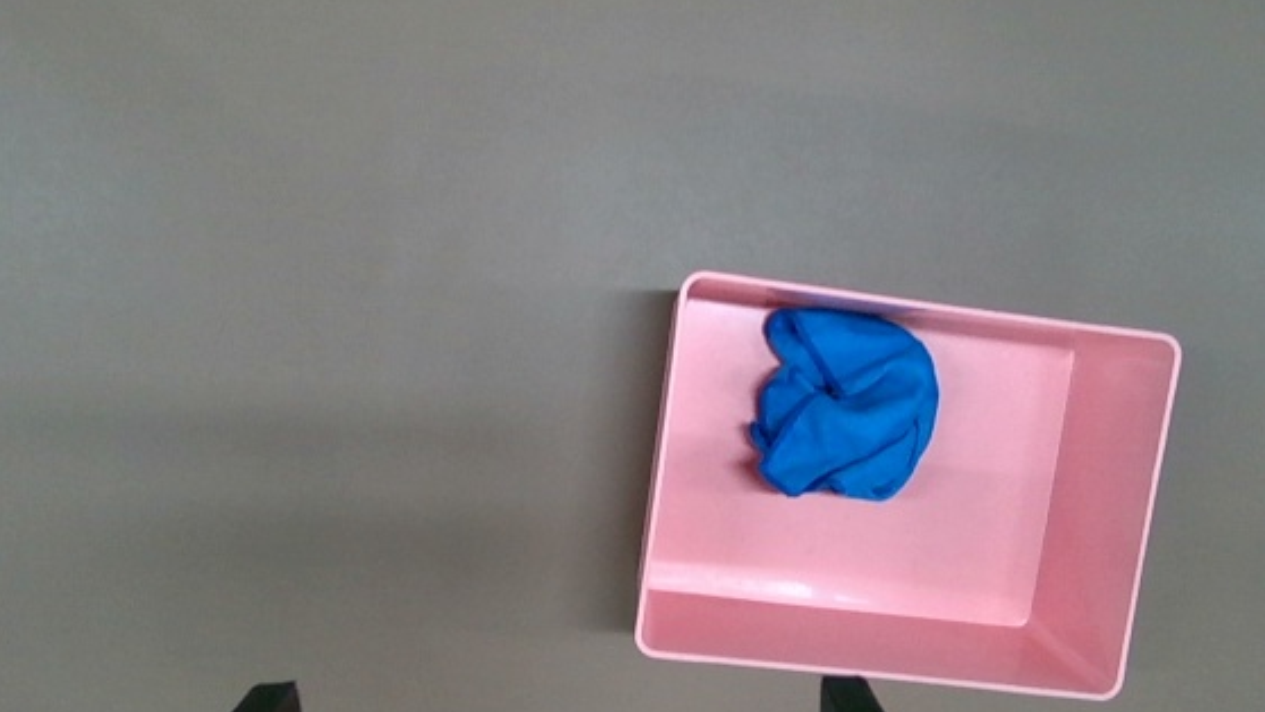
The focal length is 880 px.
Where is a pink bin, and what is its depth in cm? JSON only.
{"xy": [989, 577], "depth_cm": 66.3}
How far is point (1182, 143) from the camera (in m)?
0.638
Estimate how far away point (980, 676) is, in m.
0.577
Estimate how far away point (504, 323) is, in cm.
62.4
